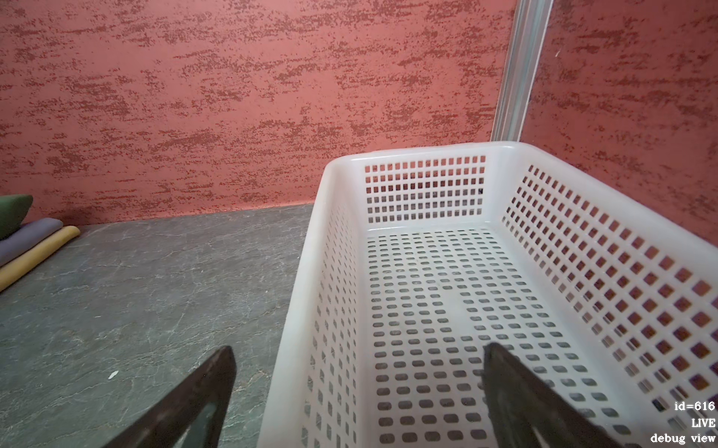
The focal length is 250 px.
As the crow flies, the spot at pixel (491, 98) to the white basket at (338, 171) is 11.7 inches.
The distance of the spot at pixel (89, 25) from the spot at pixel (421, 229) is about 20.8 inches.
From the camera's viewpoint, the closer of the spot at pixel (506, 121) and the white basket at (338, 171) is the white basket at (338, 171).
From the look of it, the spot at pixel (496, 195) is 13.0 inches from the camera.
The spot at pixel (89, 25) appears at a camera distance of 13.6 inches.
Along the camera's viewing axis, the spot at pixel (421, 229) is 14.0 inches out.
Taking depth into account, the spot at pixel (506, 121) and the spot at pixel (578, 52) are 4.9 inches apart.
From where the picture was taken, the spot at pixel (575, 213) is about 9.1 inches away.
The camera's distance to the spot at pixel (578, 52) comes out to 12.0 inches.
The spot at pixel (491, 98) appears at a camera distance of 16.6 inches.
